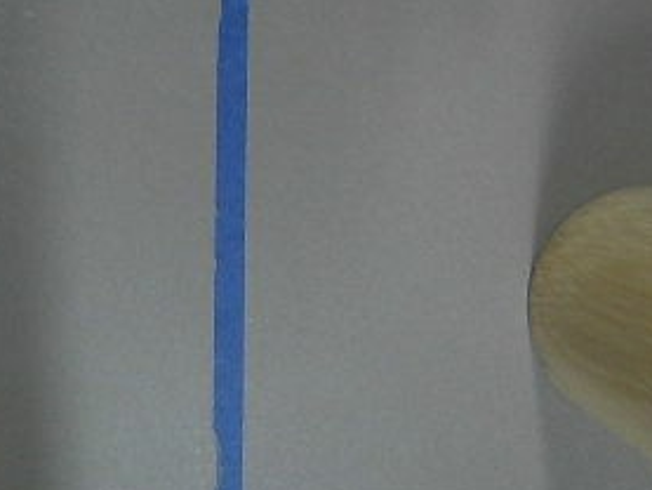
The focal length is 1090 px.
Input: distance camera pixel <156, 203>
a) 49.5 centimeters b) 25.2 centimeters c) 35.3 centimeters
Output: c
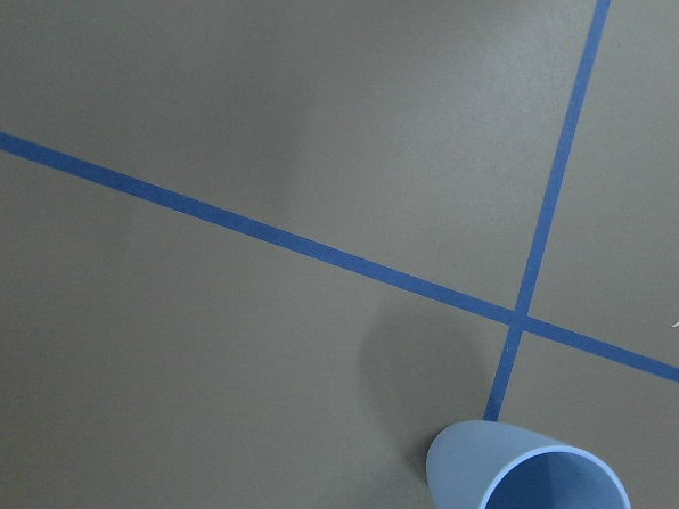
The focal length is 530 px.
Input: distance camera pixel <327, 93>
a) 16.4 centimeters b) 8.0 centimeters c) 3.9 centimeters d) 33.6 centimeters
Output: d
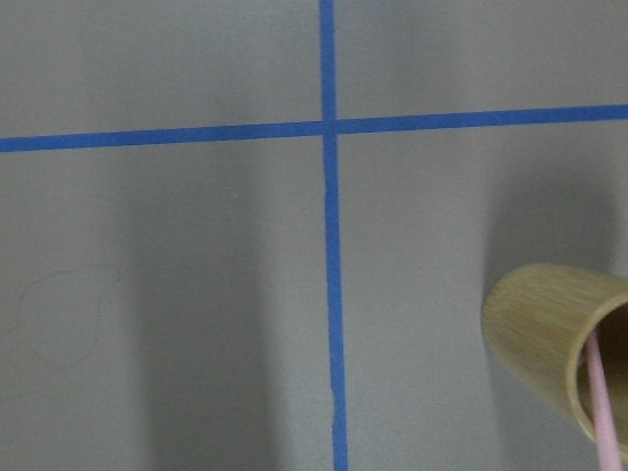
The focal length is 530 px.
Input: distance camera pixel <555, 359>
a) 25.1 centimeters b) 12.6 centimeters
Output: a
